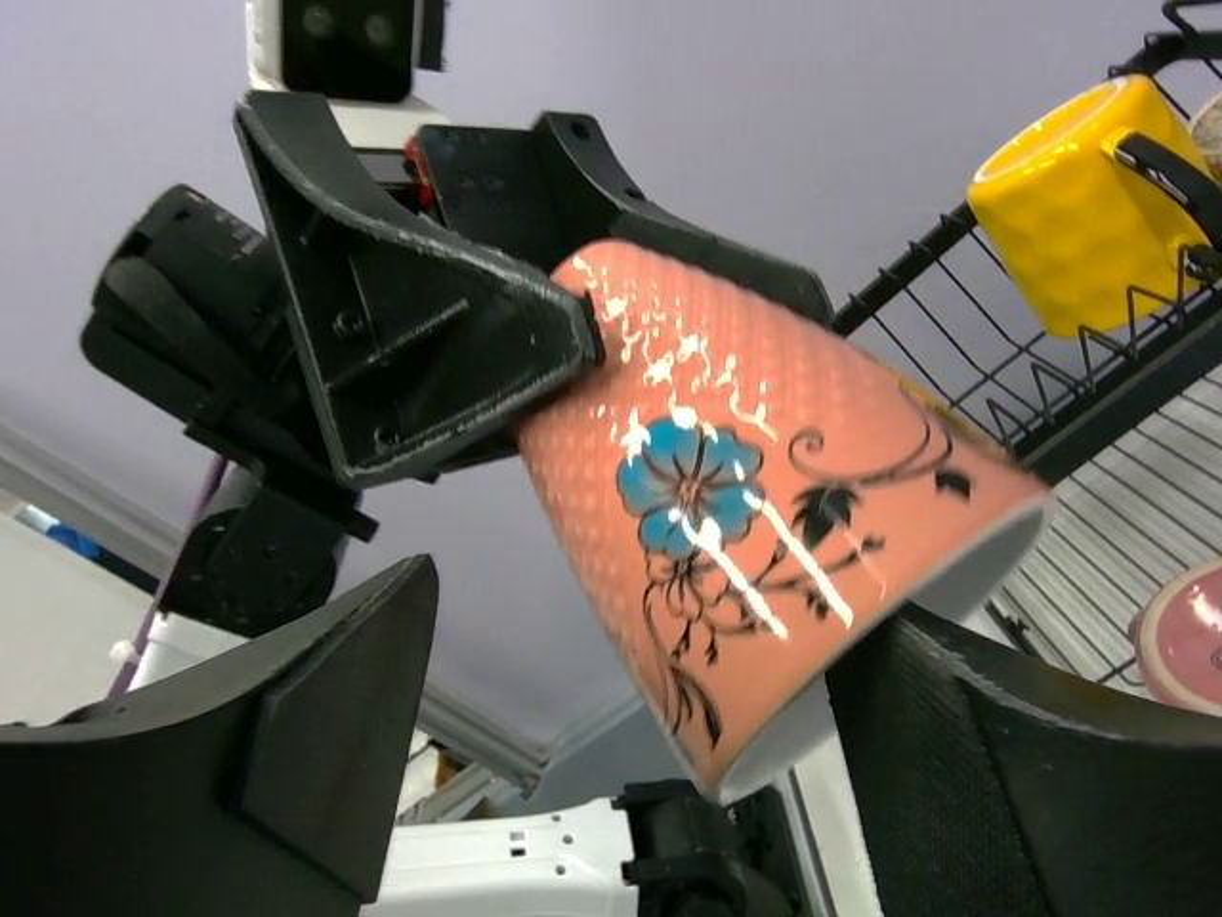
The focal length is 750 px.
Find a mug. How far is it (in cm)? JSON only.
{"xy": [753, 491], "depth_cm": 10.9}
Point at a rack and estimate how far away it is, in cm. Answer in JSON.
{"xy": [1110, 411], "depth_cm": 27.5}
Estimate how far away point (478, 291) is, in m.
0.147
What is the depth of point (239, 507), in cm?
27.2
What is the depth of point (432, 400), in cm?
16.3
